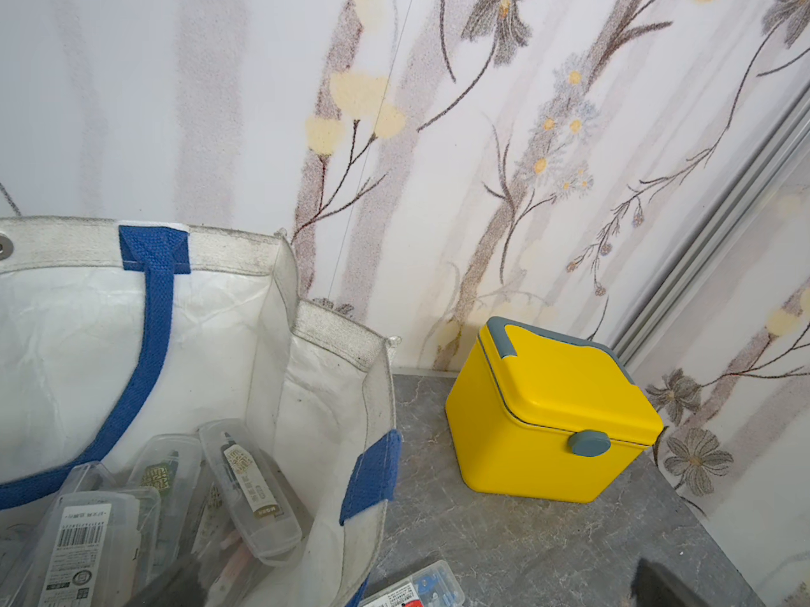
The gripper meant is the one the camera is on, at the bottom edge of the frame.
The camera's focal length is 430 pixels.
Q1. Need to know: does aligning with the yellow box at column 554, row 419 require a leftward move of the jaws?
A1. no

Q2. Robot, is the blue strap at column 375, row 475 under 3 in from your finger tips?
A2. no

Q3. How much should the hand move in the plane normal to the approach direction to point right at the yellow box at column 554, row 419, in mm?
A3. Move 142 mm to the right and 184 mm down.

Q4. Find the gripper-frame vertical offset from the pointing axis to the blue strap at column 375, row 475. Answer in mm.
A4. For the arm to point straight at the blue strap at column 375, row 475, its up/down shift in the gripper's frame is 64 mm down.

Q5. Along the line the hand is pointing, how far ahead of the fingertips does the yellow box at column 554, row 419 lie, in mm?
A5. Still 299 mm.

